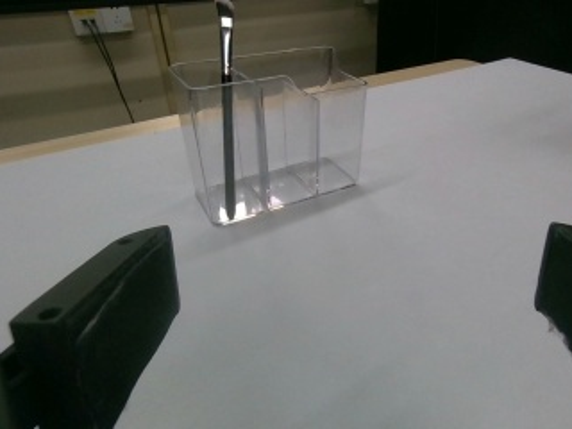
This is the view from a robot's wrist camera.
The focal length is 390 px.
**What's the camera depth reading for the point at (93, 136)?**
18.9 inches

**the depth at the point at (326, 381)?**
7.3 inches

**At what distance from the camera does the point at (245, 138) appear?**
10.1 inches

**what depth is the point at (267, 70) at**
11.7 inches

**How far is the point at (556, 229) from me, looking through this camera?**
2.9 inches

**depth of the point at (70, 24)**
49.0 inches

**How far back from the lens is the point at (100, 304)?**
2.6 inches

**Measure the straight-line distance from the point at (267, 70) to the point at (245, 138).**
2.9 inches

